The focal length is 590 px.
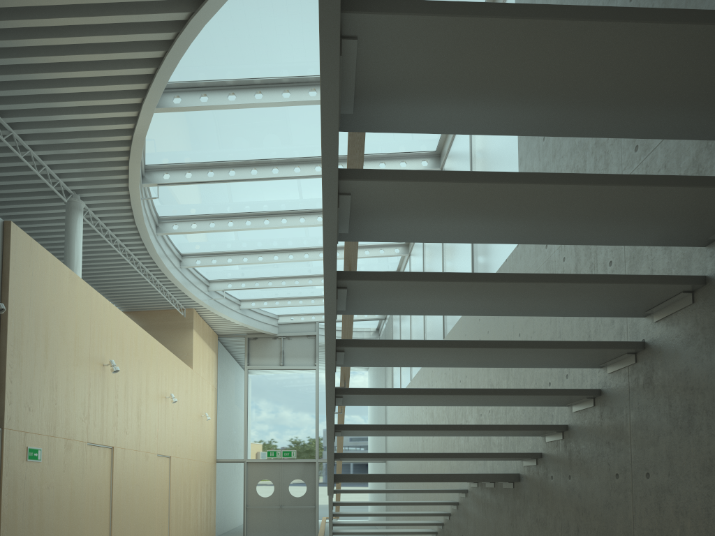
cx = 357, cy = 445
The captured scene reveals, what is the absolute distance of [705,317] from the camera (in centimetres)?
243

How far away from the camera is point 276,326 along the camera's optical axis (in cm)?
1671

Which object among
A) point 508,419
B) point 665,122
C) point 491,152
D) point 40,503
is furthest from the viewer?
point 40,503

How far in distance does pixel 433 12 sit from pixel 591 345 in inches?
72.3

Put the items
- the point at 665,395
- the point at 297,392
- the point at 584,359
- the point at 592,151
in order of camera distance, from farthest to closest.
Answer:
1. the point at 297,392
2. the point at 592,151
3. the point at 584,359
4. the point at 665,395

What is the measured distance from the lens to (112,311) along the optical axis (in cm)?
859

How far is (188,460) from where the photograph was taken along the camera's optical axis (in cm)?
1322

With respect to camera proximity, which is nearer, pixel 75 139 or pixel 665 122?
pixel 665 122

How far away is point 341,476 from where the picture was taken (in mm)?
4765

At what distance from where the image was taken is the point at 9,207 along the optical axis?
26.2 ft

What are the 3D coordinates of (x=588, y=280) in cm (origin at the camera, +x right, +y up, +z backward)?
(94, 67, -241)

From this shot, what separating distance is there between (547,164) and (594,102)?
2.73m

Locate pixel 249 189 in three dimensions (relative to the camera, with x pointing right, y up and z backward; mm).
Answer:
(-1642, 3898, -9027)

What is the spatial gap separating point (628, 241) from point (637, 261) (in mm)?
691

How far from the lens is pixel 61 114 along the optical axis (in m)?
6.06

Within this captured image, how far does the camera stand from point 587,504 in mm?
3550

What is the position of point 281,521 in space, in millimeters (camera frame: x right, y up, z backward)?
(-2122, -2116, -16463)

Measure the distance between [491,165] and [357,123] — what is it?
4495mm

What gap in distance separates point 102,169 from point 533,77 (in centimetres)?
701

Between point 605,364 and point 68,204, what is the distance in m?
7.27

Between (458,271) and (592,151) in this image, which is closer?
(592,151)

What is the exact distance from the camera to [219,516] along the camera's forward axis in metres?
16.3
